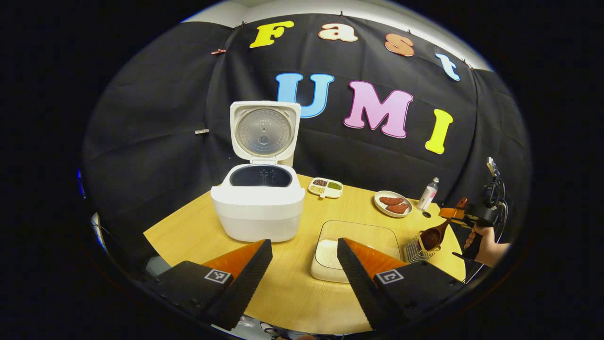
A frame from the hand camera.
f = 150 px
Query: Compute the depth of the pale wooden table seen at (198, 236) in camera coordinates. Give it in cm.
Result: Looks like 36.1 centimeters.
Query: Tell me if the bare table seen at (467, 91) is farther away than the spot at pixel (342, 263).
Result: The camera can't see the bare table from here.
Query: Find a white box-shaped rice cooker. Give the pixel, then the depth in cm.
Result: (257, 208), 30.2 centimeters
